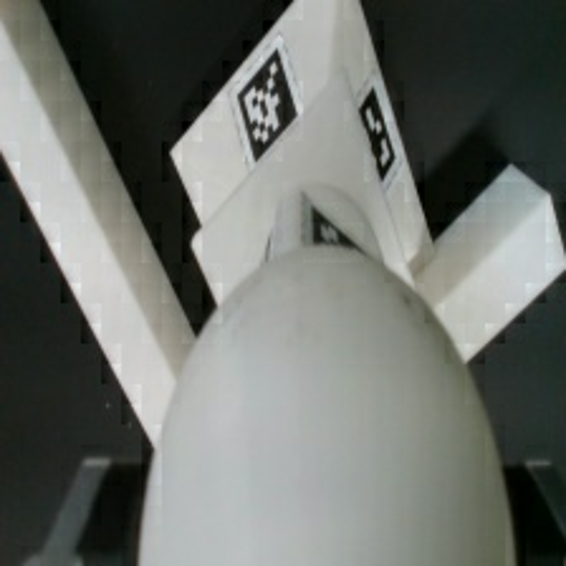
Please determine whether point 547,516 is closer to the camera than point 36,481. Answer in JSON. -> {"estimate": true}
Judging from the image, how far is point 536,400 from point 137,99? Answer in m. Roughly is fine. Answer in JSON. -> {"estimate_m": 0.21}
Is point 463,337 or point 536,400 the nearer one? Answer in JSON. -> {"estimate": "point 463,337"}
